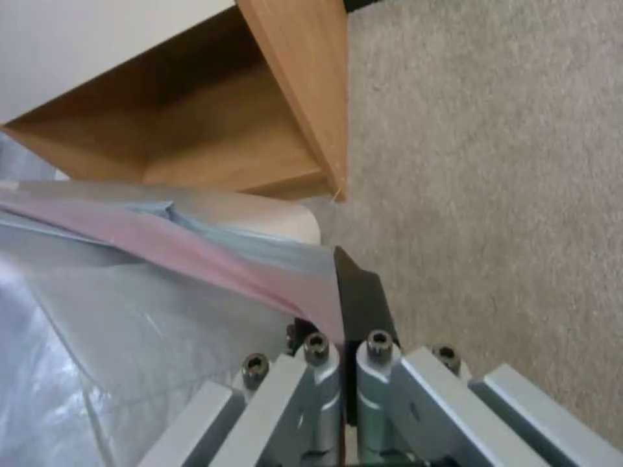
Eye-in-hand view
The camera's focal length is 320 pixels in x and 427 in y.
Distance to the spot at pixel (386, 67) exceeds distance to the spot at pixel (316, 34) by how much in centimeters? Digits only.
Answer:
10.0
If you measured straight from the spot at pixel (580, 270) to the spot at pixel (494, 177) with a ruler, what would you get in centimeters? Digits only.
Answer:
12.8
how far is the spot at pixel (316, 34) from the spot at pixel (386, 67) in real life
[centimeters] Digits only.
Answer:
15.9
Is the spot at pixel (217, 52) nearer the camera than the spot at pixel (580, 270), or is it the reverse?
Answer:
spot at pixel (580, 270)
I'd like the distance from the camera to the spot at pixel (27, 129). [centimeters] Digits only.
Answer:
44.3
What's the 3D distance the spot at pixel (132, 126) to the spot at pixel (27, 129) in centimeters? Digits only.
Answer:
18.2
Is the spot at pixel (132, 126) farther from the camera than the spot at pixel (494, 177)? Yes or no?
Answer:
Yes
